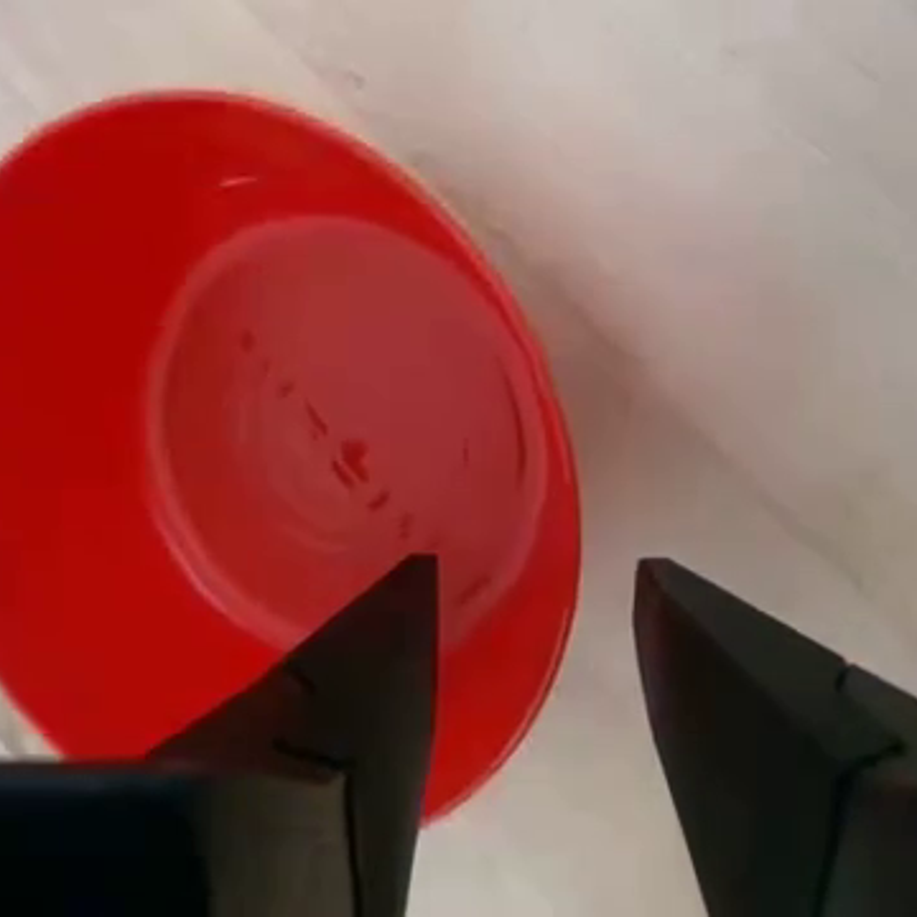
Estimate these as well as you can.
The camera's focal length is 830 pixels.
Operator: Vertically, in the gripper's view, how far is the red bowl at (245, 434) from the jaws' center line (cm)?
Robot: Up: 0.2 centimeters.
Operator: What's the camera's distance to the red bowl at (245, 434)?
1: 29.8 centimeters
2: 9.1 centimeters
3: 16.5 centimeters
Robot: 3
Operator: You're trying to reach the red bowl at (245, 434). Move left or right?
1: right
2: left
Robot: 2
